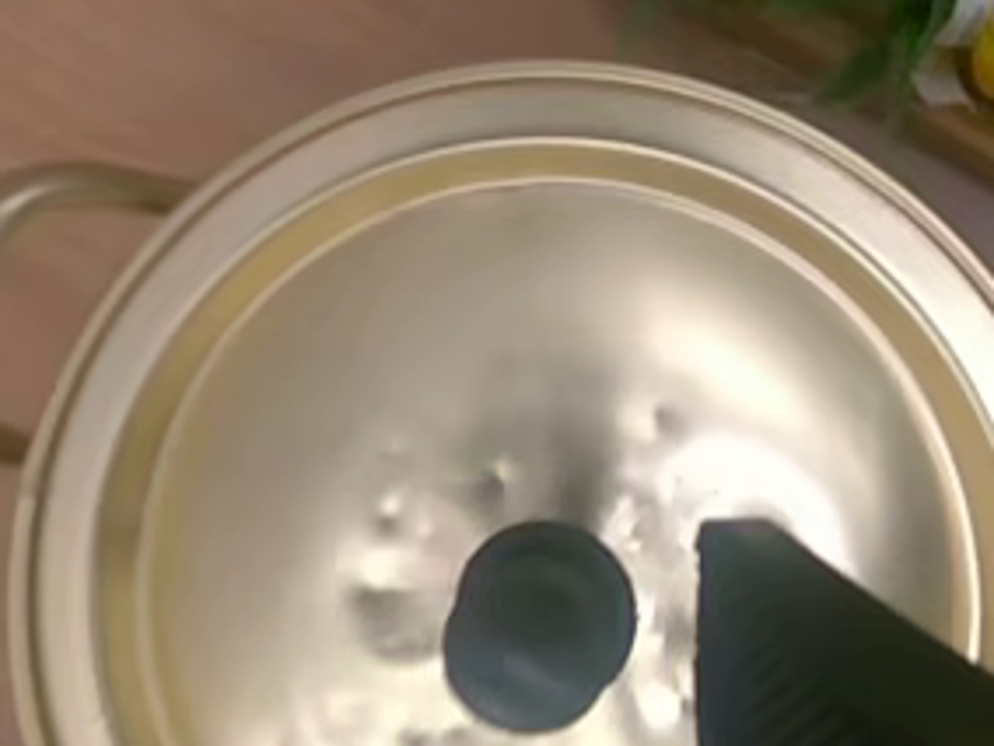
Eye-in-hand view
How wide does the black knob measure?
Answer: 2.5 cm.
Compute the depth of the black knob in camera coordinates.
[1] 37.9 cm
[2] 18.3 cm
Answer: 2
